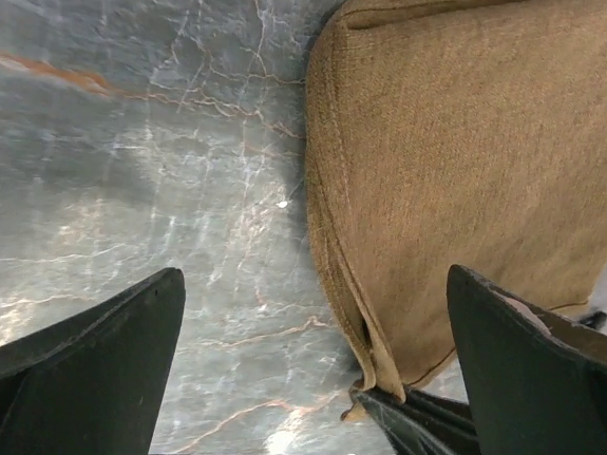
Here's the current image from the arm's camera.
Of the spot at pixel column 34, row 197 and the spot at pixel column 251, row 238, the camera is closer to the spot at pixel column 34, row 197.
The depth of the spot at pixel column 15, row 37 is 12.2 cm.
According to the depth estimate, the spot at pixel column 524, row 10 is 18.0 cm from the camera.
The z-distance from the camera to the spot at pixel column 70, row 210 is 15.5 cm.
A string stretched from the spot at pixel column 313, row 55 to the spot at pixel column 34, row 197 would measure 10.3 cm.
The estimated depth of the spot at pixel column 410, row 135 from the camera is 19.3 cm.
